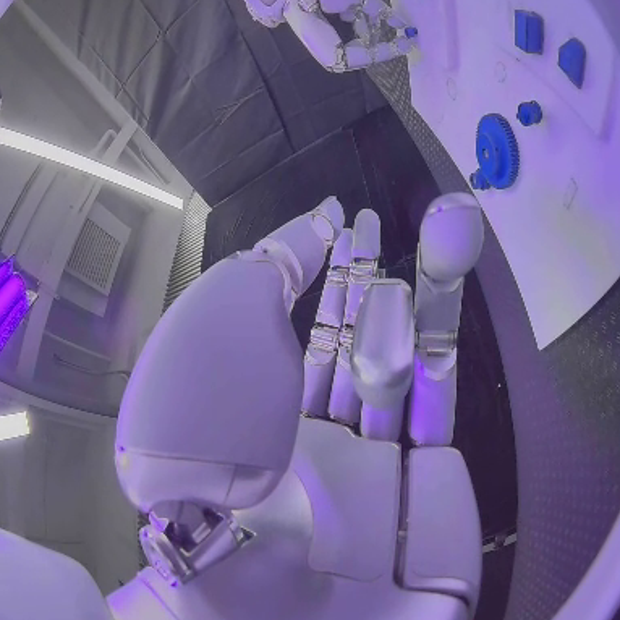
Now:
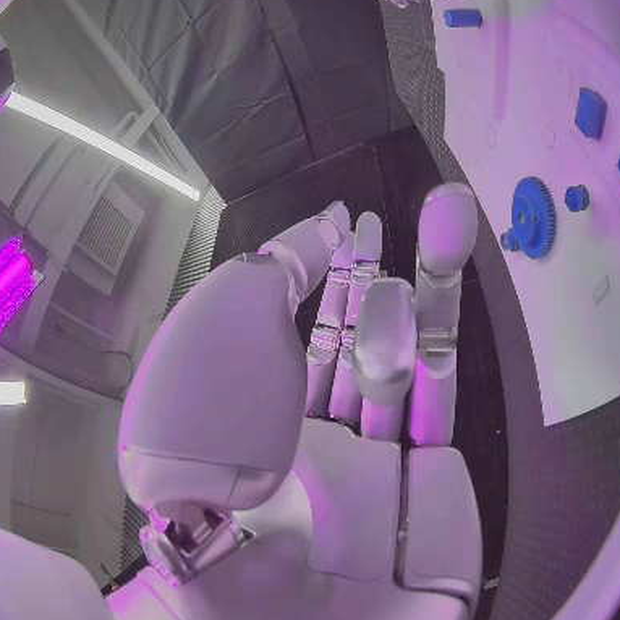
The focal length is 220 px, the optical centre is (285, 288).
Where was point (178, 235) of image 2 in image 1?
[166, 246]
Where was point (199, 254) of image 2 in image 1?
[189, 262]
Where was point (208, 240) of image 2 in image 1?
[196, 246]
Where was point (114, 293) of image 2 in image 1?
[107, 314]
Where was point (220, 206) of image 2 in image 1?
[206, 211]
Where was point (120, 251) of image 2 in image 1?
[110, 270]
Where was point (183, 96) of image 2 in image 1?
[160, 106]
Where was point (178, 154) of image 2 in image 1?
[159, 166]
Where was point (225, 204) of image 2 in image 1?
[210, 208]
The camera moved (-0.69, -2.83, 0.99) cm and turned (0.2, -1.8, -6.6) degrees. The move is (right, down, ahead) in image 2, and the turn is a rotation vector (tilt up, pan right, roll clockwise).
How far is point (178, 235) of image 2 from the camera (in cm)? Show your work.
Same point in image 1: (166, 246)
Lens distortion: too large to triangulate
Estimated depth ≈ 175.7 cm
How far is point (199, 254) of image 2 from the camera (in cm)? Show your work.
Same point in image 1: (189, 262)
Lens distortion: small
With the camera's turn undone = (189, 262) rotated by (-0.2, 1.8, 6.6) degrees = (201, 253)
Disparity in x = 201 − 199 = 2 px, too small to triangulate
Estimated depth ≈ 141.8 cm
